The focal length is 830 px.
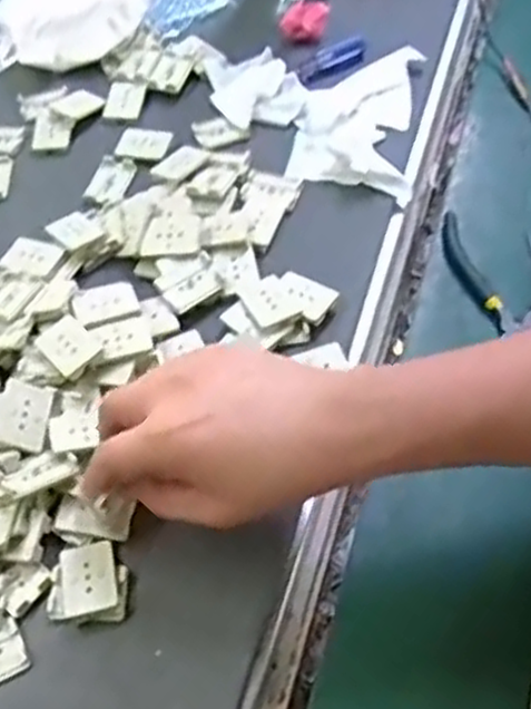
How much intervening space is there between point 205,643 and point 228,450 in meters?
0.108

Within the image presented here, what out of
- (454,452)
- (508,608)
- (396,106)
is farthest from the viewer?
(396,106)

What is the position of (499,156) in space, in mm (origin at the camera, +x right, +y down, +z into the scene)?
(163, -138, 594)

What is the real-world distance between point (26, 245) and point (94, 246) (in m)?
0.047

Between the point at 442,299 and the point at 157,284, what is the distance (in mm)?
184

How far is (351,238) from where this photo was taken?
0.542m

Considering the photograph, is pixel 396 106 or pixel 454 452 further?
pixel 396 106

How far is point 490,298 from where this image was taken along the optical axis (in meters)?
0.533

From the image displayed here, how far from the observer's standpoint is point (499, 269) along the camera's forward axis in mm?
543

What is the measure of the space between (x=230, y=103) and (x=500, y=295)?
0.758 feet

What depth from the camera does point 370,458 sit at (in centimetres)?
36.4

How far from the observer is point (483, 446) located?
37.1 cm

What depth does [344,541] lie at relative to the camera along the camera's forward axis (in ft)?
1.554

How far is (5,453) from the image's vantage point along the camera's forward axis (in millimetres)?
427

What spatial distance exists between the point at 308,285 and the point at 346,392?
139 millimetres

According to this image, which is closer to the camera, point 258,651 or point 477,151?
point 258,651

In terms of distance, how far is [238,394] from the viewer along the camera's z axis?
36.8 centimetres

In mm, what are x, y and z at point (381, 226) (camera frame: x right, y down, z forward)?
(75, -83, 549)

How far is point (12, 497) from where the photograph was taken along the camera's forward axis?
1.368ft

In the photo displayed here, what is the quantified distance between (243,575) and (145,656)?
2.37 inches

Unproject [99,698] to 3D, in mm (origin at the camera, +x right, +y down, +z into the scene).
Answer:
(-78, 161, 388)

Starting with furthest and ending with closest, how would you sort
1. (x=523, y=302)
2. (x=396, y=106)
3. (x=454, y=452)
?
(x=396, y=106), (x=523, y=302), (x=454, y=452)

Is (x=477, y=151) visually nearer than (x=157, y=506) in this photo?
No
